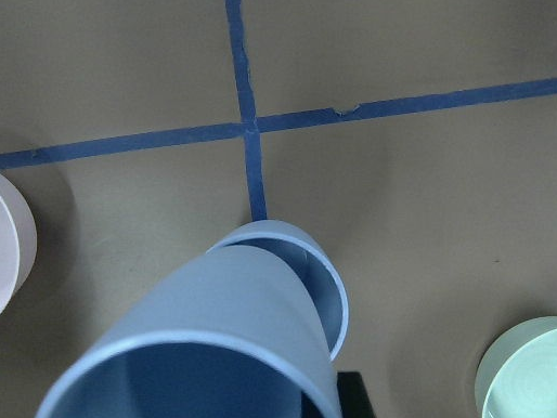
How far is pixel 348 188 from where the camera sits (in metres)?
0.325

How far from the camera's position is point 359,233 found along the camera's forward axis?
32.9cm

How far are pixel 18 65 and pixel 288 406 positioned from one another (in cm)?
26.7

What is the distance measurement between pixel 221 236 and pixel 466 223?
0.161 meters

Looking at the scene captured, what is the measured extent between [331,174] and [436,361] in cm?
14.7

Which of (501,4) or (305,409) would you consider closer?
(305,409)

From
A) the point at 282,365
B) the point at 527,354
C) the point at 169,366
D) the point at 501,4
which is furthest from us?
the point at 527,354

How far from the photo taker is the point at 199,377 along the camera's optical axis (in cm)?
19.9

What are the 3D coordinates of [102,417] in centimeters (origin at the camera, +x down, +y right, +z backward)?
(6.3, -5.3, -15.3)

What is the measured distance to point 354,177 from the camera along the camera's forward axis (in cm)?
32.4

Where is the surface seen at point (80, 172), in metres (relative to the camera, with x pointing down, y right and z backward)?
(-0.023, -0.127, -0.328)

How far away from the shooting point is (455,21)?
309mm

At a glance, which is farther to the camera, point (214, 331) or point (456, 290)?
point (456, 290)

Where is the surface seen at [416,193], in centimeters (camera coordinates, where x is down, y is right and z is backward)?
(-1.0, 9.0, -32.4)

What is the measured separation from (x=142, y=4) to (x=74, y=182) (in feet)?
0.391

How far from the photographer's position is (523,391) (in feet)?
1.114

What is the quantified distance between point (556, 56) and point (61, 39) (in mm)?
308

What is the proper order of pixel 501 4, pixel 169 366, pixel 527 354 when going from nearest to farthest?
pixel 169 366, pixel 501 4, pixel 527 354

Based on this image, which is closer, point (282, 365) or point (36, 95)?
point (282, 365)

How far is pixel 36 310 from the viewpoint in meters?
0.341

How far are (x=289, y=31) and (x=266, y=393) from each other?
21.5 centimetres

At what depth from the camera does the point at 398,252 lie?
33.0 centimetres

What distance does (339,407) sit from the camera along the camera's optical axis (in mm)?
127
